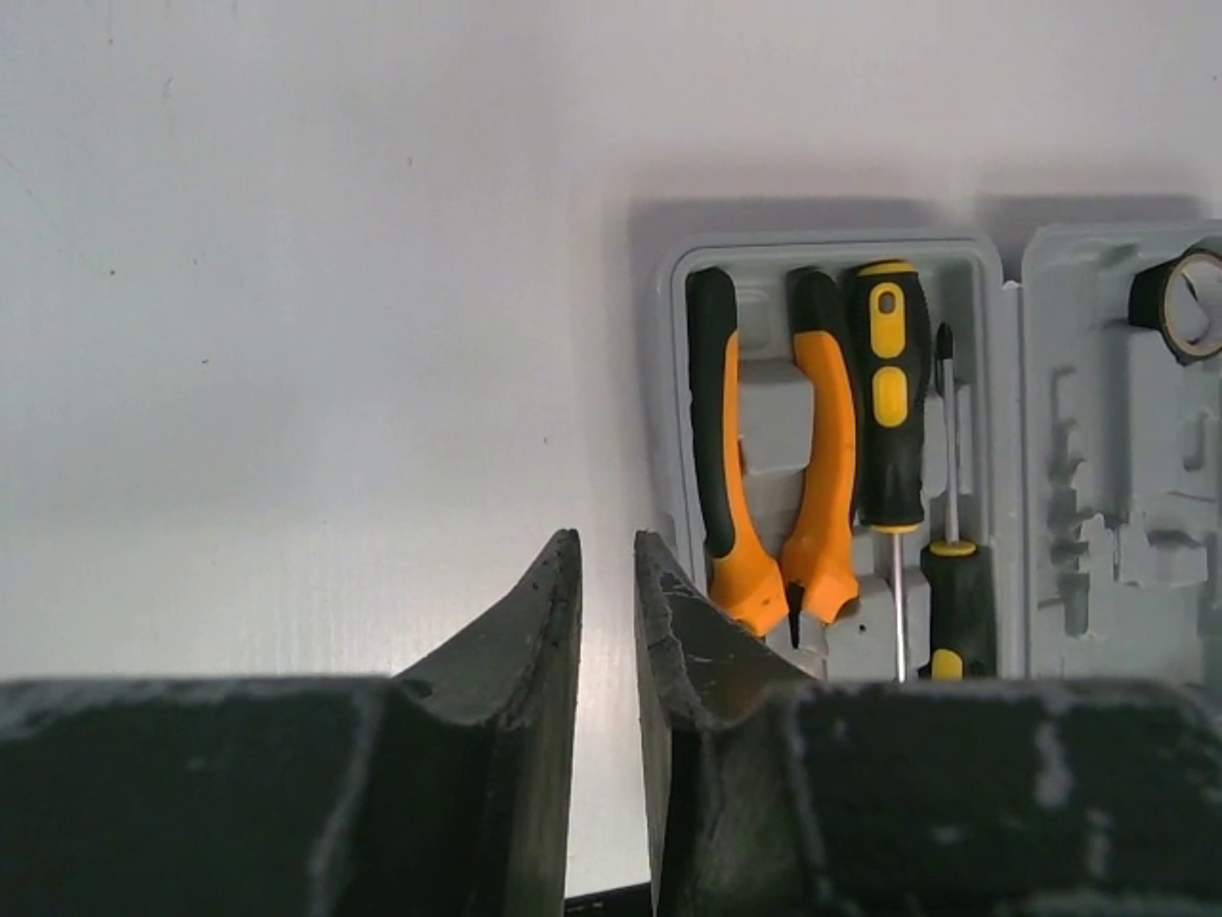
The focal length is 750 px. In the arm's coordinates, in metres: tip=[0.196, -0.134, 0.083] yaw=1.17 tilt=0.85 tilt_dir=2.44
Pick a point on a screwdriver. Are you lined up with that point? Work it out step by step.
Screwdriver: pixel (957, 568)
Where the gripper would land, going straight down: (529, 504)
Gap right in the image ≈ 0.138 m
Gap up in the image ≈ -0.026 m
Image right, in the arm's axes = (cos(yaw), sin(yaw)) = (cos(1.17), sin(1.17)) = (0.390, 0.921)
Image up, in the arm's axes = (-sin(yaw), cos(yaw)) = (-0.921, 0.390)
Move = gap right × image right + gap up × image up = 0.138 × (0.390, 0.921) + (-0.026) × (-0.921, 0.390) = (0.078, 0.117) m
New position = tip + move = (0.196, -0.134) + (0.078, 0.117) = (0.274, -0.017) m
Length of the move = √(0.078² + 0.117²) = 0.141 m
Lined up (within 0.02 m)? 0.141 ≥ 0.02, so no
